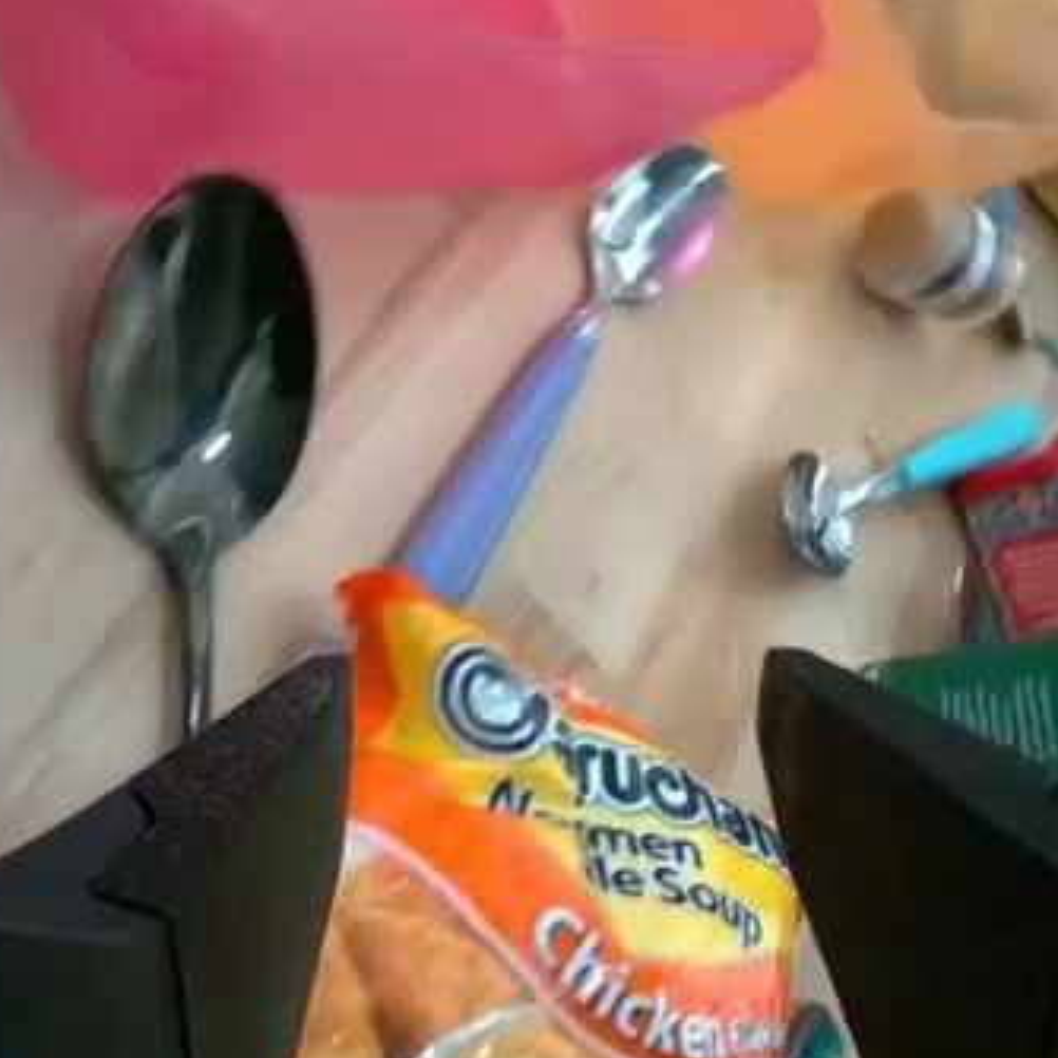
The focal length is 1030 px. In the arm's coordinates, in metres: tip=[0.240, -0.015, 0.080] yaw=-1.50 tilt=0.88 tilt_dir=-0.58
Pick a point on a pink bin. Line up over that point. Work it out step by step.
Pink bin: at (337, 61)
Spot straight below the gripper: (215, 753)
Gap right in the picture ≈ -0.008 m (measured parallel to the ground, though from here the point appears right of the landing spot)
Gap up in the picture ≈ 0.109 m
Picture right, in the arm's axes = (cos(yaw), sin(yaw)) = (cos(-1.50), sin(-1.50)) = (0.071, -0.997)
Picture up, in the arm's axes = (-sin(yaw), cos(yaw)) = (0.997, 0.071)
Move = gap right * picture right + gap up * picture up = -0.008 * (0.071, -0.997) + 0.109 * (0.997, 0.071) = (0.108, 0.016) m
New position = tip + move = (0.240, -0.015) + (0.108, 0.016) = (0.348, 0.001) m
Length of the move = sqrt(0.108^2 + 0.016^2) = 0.109 m
Lined up before moving (within 0.02 m)? 0.109 >= 0.02, so no
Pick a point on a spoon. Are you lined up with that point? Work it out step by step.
Spoon: at (201, 362)
Spot straight below the gripper: (215, 753)
Gap right in the picture ≈ -0.013 m
Gap up in the picture ≈ 0.067 m
Picture right, in the arm's axes = (cos(yaw), sin(yaw)) = (cos(-1.50), sin(-1.50)) = (0.071, -0.997)
Picture up, in the arm's axes = (-sin(yaw), cos(yaw)) = (0.997, 0.071)
Move = gap right * picture right + gap up * picture up = -0.013 * (0.071, -0.997) + 0.067 * (0.997, 0.071) = (0.066, 0.018) m
New position = tip + move = (0.240, -0.015) + (0.066, 0.018) = (0.306, 0.003) m
Length of the move = sqrt(0.066^2 + 0.018^2) = 0.068 m
Lined up (within 0.02 m)? 0.068 >= 0.02, so no
